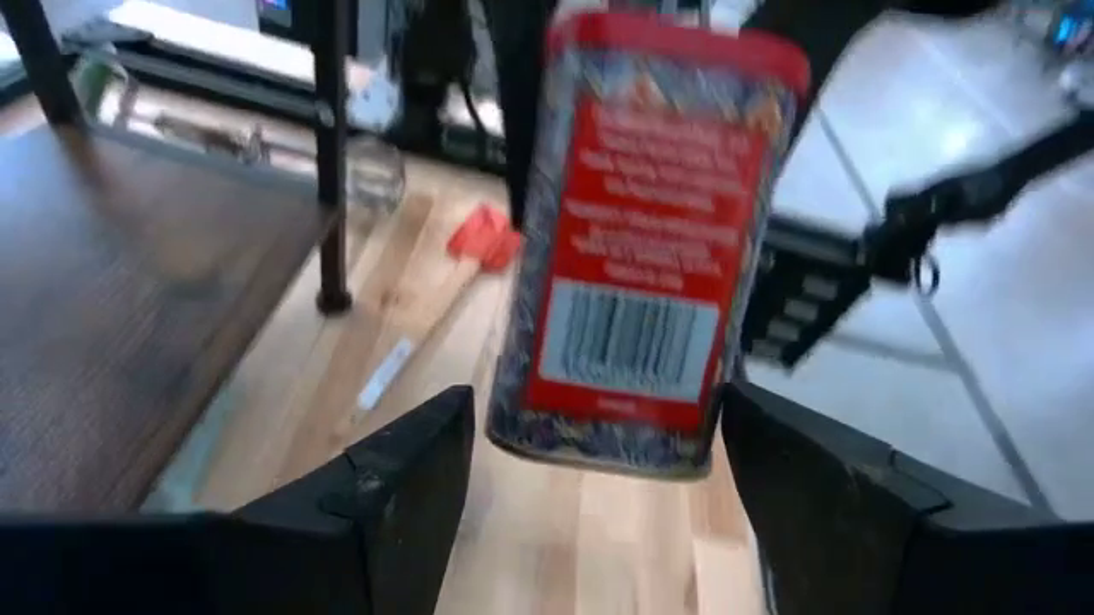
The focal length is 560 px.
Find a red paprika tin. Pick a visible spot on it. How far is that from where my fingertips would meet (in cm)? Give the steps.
Where the fingertips would meet: at (602, 409), depth ~ 11.0 cm
Red paprika tin: at (670, 96), depth ~ 9.1 cm
Forward = object depth - fingertip depth = 9.1 - 11.0 = -1.9 cm
Right of the fingertips ~ 1.0 cm
Down from the fingertips ~ -5.5 cm
Straight-line distance = sqrt(forward**2 + right**2 + down**2) = sqrt((-1.9)**2 + 1.0**2 + (-5.5)**2) = 5.9 cm
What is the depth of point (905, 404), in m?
1.67
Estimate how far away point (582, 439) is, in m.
0.10
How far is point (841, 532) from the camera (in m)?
0.07
